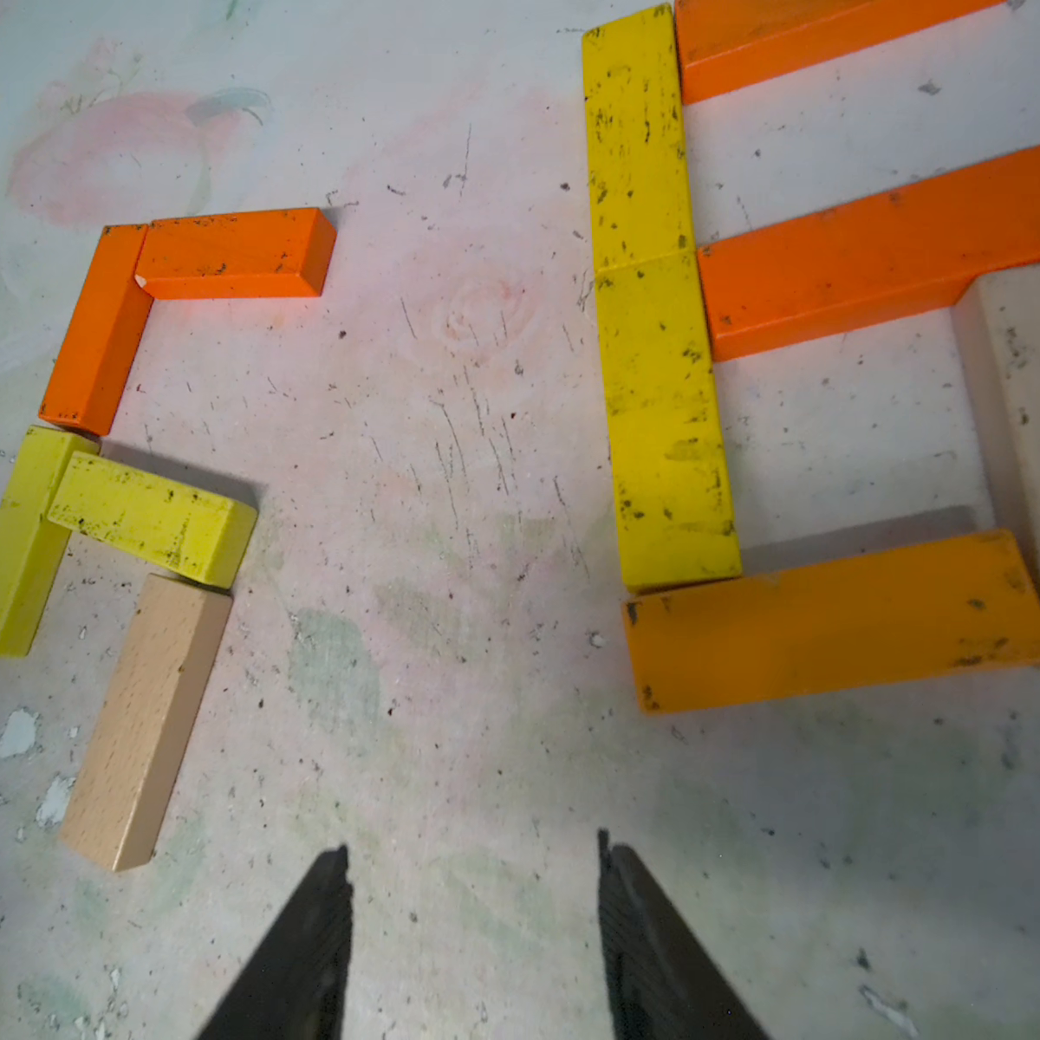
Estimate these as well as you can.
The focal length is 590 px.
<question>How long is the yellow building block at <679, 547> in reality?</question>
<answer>9.0 cm</answer>
